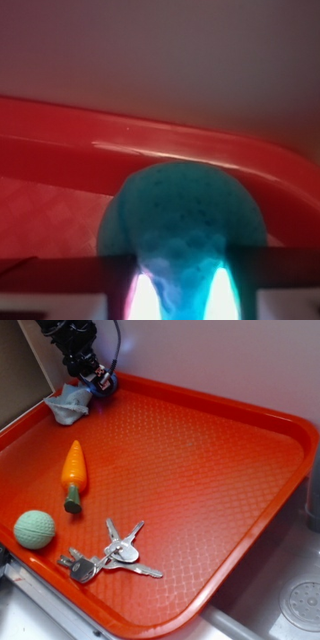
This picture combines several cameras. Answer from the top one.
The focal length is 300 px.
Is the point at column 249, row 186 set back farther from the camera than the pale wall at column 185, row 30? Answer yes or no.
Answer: Yes
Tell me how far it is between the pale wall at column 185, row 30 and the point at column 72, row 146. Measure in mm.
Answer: Close to 40 millimetres.
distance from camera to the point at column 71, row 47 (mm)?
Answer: The depth is 62 millimetres.
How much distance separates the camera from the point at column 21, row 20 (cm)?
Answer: The depth is 5.7 centimetres.
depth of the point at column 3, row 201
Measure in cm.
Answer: I'd say 8.4 centimetres.
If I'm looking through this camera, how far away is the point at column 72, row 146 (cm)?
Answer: Roughly 7.5 centimetres from the viewpoint.
